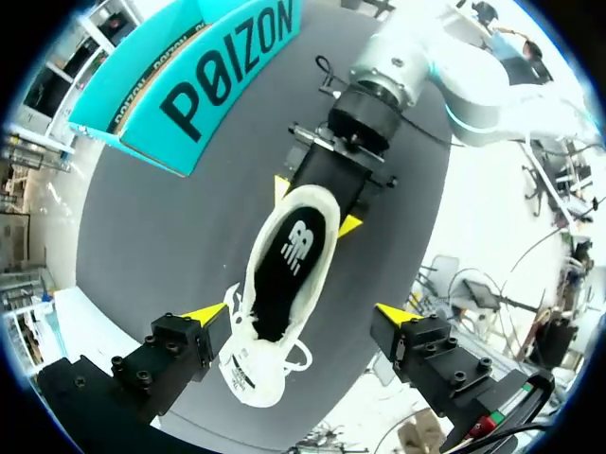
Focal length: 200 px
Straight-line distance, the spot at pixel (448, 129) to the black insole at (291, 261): 405mm.
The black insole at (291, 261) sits 235mm from the camera.
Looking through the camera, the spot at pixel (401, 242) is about 283mm away.
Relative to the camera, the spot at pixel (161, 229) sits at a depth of 265mm.
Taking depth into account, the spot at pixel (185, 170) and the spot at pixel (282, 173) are 153mm apart.
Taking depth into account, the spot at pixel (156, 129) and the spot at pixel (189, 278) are 218mm apart.
